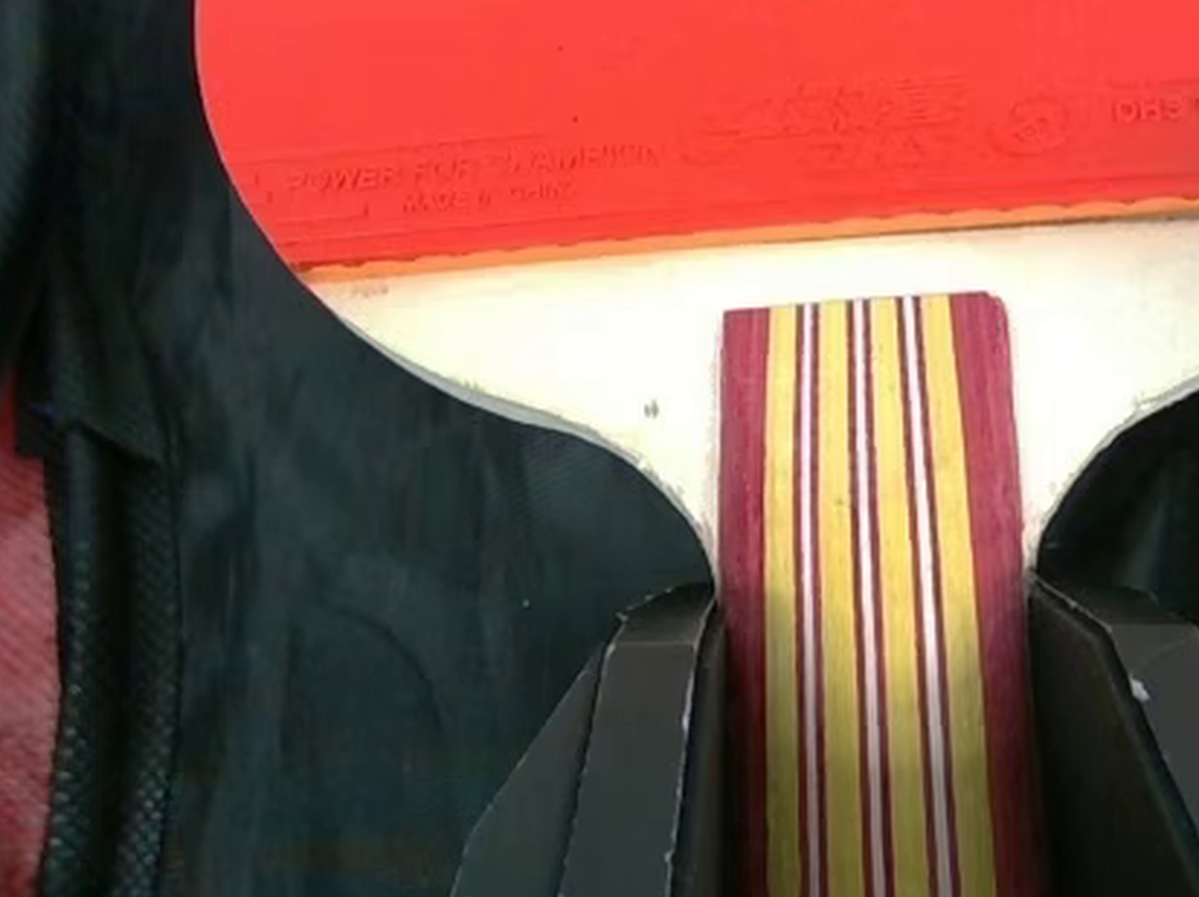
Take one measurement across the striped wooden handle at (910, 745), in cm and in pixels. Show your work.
Physical size ≈ 2.1 cm
Edges: (742, 757), (1029, 738)
Size in the image = √((1029 − 742)² + (757 − 738)²) = 288 px
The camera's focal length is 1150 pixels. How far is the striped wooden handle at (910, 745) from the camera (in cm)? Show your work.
Depth = focal length × physical size / size in the image = 1150 × 2.1 / 288 = 8.4 cm
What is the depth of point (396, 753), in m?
0.137
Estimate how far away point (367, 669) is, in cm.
14.1
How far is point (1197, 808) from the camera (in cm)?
6.3
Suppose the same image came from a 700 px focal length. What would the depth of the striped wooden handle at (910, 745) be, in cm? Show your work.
Depth = focal length × physical size / size in the image = 700 × 2.1 / 288 = 5.1 cm
